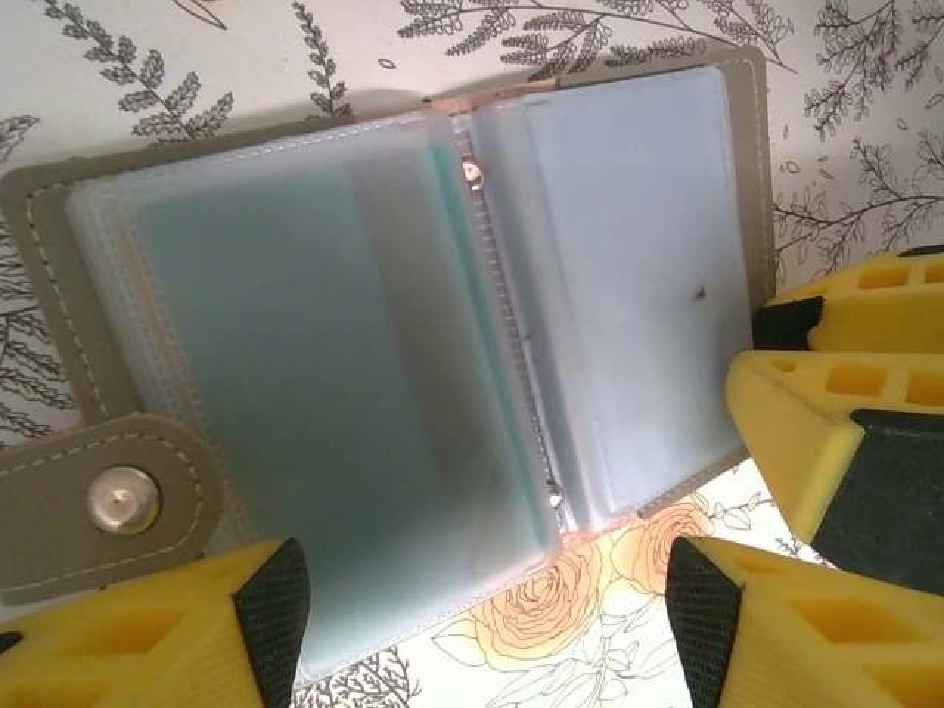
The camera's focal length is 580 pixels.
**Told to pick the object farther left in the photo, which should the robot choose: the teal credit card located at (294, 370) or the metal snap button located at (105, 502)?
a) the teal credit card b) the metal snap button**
b

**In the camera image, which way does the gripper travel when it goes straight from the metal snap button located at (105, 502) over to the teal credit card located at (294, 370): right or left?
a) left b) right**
b

